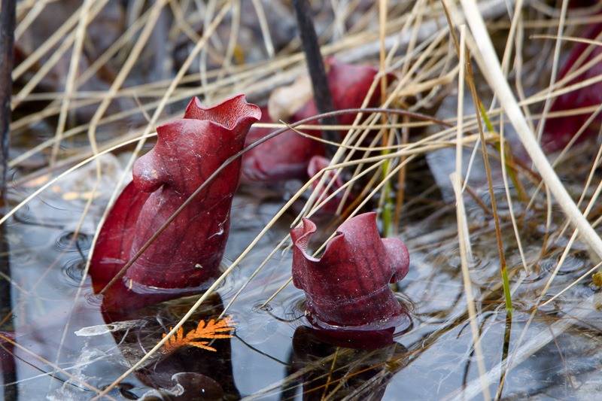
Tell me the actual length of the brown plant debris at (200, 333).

About 1.1 inches

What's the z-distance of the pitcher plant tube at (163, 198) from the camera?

About 13.6 inches

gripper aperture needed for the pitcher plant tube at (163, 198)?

About 1.7 inches

